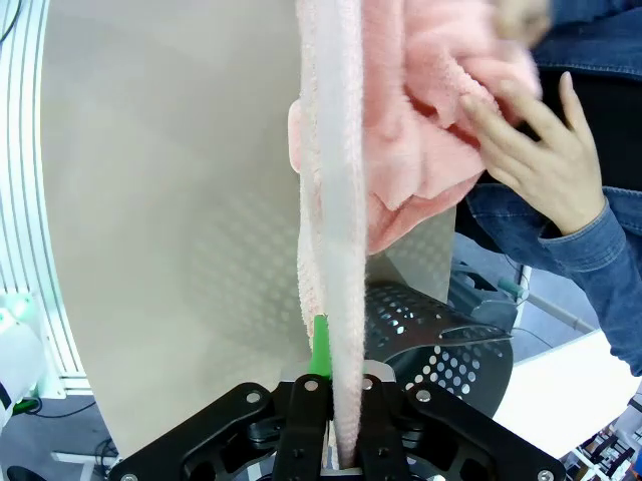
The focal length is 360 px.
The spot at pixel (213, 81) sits 402 millimeters from the camera.
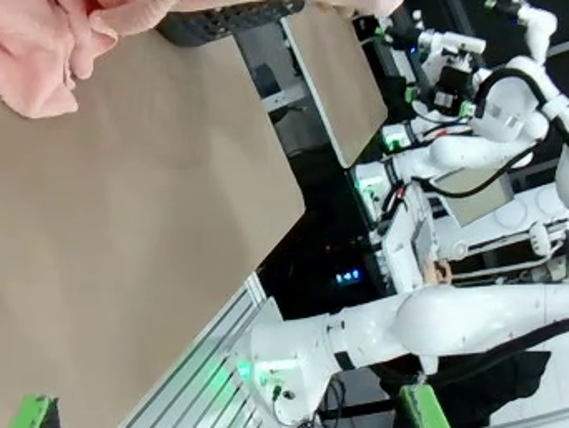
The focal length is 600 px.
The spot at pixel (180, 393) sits 896 millimeters from the camera.
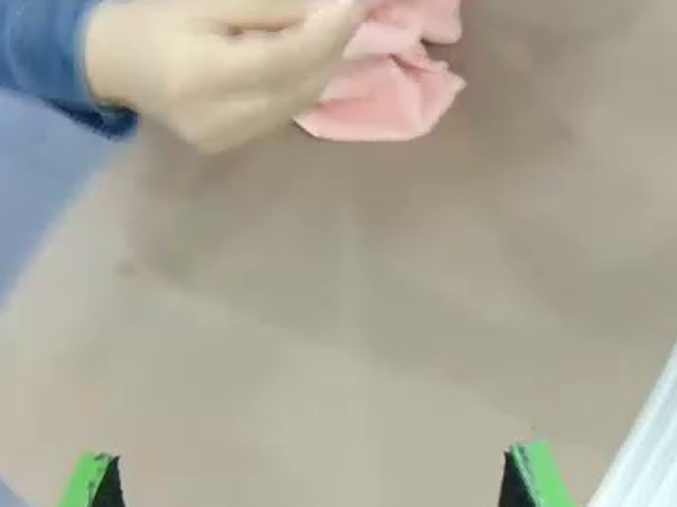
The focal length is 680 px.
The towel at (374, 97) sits 671 millimeters from the camera.
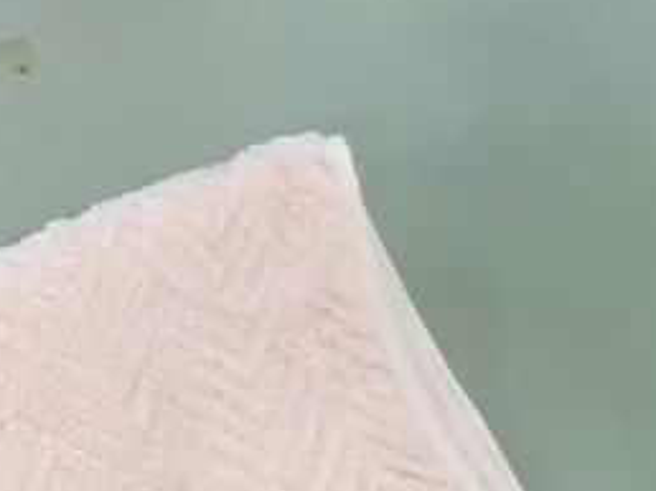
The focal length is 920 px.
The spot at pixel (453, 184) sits 425 millimeters from the camera.
